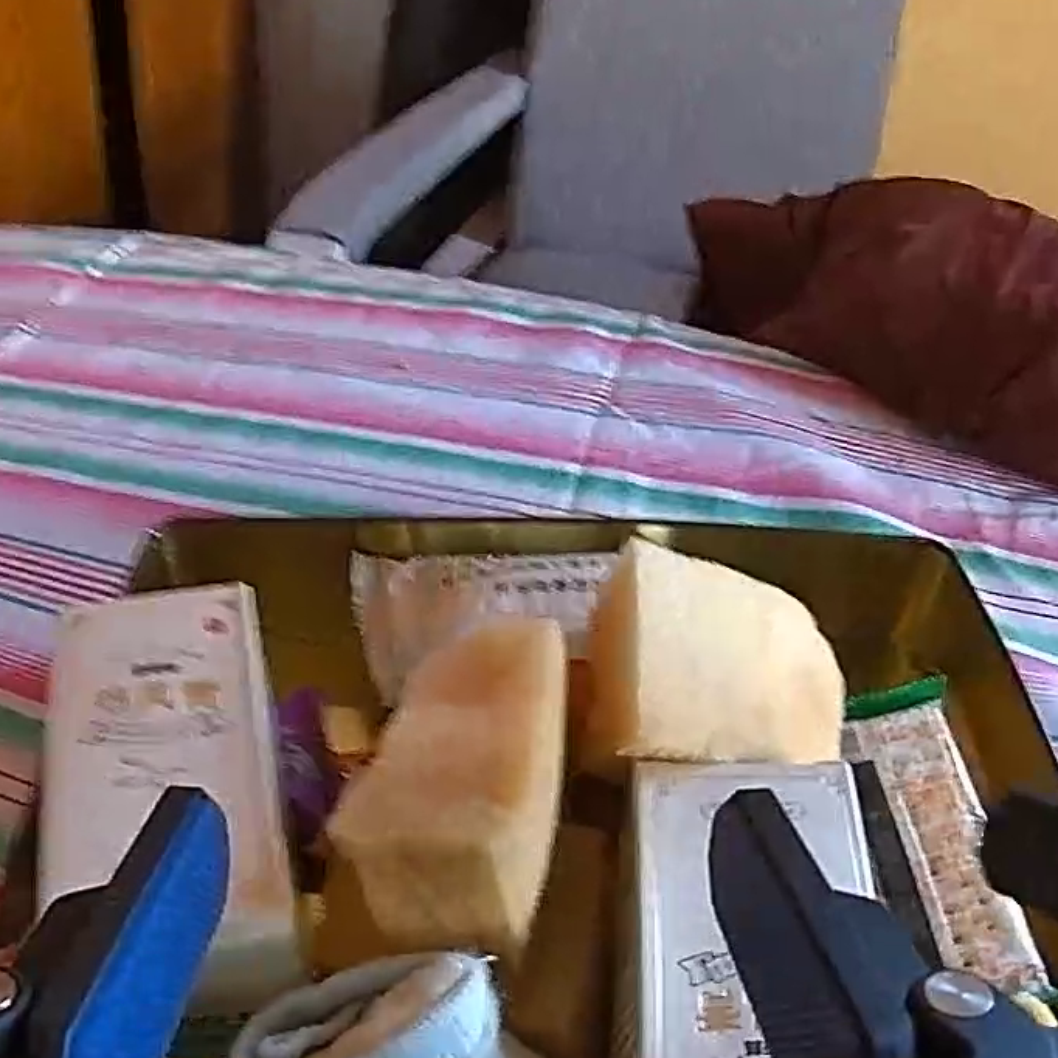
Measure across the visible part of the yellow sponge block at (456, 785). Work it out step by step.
Actual size: about 4.1 cm
Opposite edges: (351, 781), (560, 789)
Size in pixels = sqrt((560 - 351)^2 + (789 - 781)^2) = 209 px
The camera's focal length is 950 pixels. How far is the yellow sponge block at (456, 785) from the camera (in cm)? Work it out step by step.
Depth = focal length * actual size / size in pixels = 950 * 4.1 / 209 = 18.6 cm
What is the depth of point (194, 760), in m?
0.197
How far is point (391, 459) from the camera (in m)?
0.407
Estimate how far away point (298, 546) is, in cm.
31.2
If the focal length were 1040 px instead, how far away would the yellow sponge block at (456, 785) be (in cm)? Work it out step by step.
Depth = focal length * actual size / size in pixels = 1040 * 4.1 / 209 = 20.4 cm
